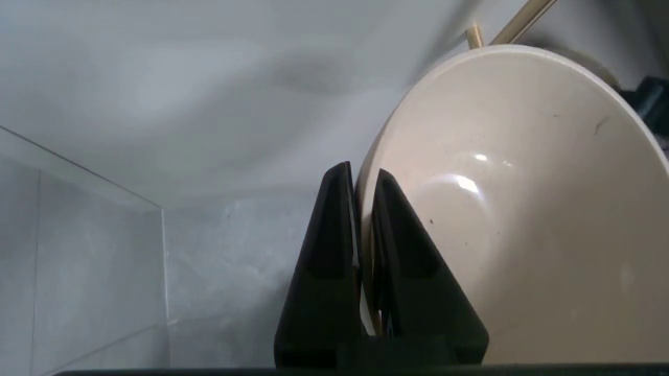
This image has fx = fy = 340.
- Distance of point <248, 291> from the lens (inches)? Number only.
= 28.5
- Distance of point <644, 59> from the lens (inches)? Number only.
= 19.2
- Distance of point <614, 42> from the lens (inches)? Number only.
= 19.2
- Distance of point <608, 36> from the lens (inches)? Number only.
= 19.2
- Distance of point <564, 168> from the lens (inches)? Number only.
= 6.3
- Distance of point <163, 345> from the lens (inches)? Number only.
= 25.9
